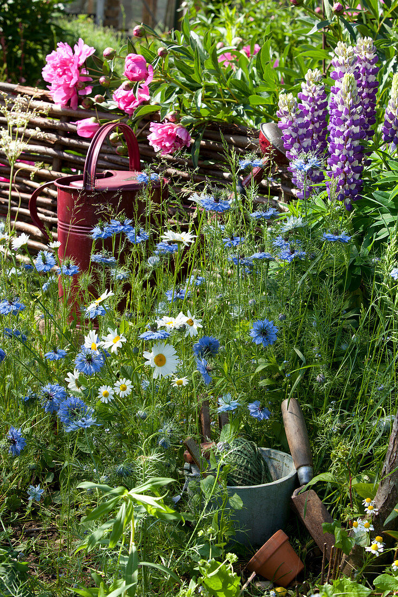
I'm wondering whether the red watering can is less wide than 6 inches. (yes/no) no
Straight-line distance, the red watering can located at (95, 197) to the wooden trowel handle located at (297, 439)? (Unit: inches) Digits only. 26.5
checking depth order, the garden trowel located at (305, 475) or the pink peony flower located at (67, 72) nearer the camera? garden trowel
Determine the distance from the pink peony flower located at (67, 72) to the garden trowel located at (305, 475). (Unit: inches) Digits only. 47.6
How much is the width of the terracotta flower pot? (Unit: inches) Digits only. 2.4
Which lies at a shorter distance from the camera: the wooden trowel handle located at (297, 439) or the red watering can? wooden trowel handle
